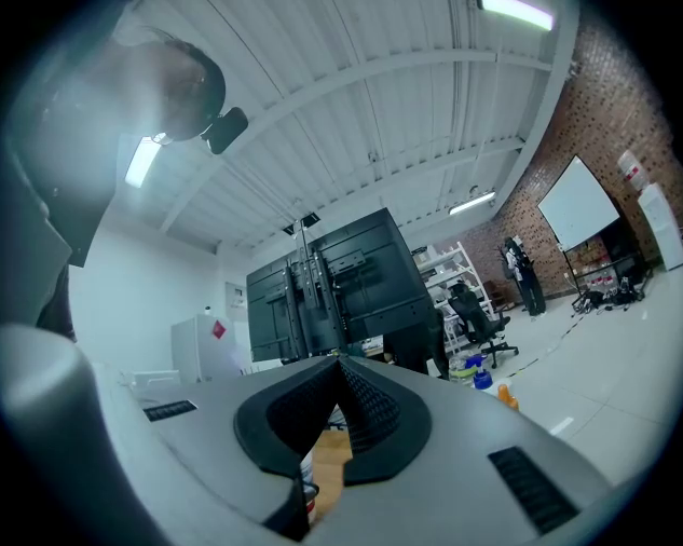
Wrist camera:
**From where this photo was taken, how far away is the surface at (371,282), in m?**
Looks like 0.895 metres.

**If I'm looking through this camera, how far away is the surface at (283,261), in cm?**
I'd say 118.7 centimetres.

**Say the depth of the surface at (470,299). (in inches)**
The depth is 72.5 inches.

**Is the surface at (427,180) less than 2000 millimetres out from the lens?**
no

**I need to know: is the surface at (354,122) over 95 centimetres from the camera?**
yes

